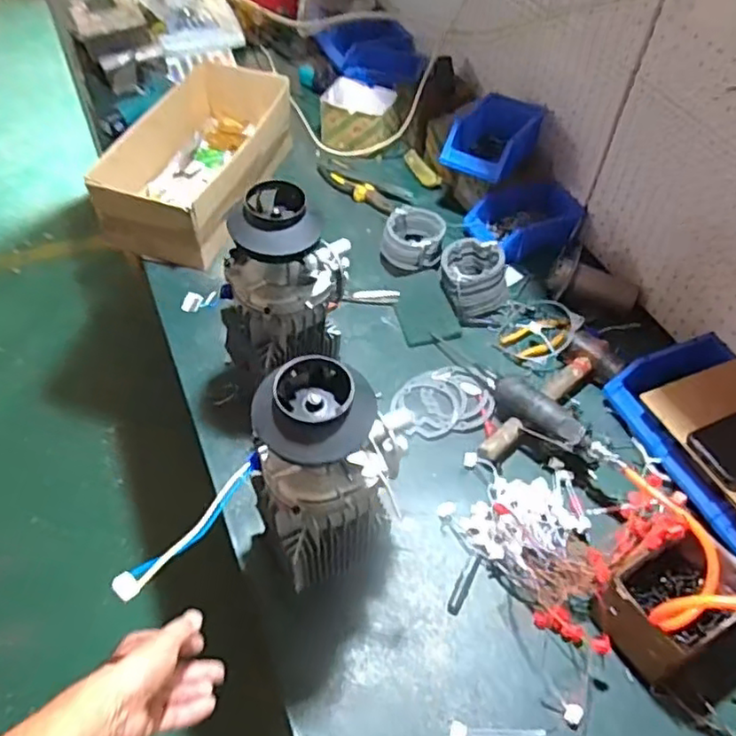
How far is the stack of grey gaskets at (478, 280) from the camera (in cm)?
105.3
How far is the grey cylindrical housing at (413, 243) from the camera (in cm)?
111.0
